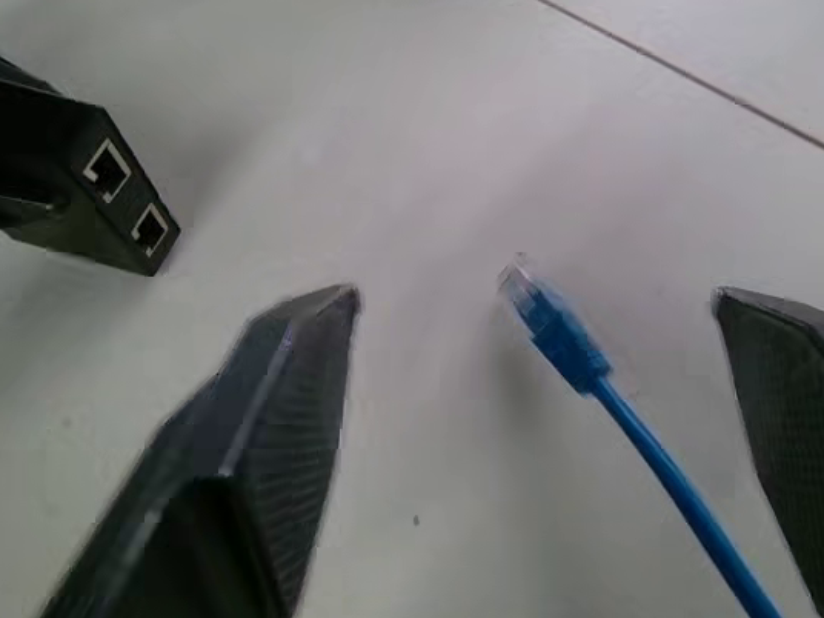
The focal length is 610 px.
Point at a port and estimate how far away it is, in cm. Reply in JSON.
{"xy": [108, 169], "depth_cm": 15.5}
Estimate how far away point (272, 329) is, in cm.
7.5
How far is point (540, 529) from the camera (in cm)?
12.6
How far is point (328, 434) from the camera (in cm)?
8.4
